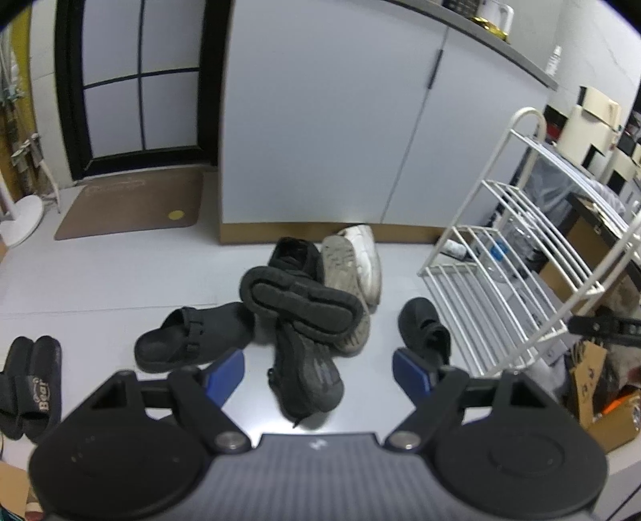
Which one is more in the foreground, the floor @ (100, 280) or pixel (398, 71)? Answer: Pixel (398, 71).
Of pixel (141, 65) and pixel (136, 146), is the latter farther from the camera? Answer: Yes.
